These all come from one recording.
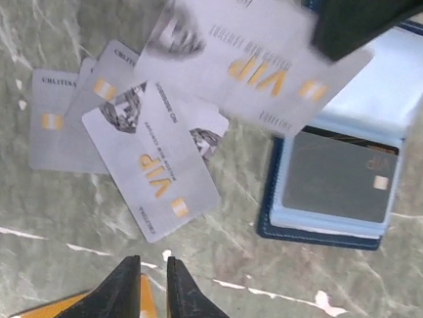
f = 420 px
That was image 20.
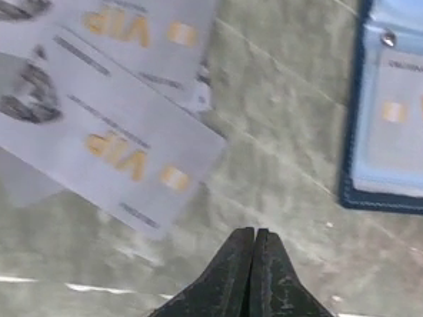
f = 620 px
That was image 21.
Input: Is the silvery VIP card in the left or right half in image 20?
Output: Left.
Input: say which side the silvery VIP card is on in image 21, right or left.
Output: Left.
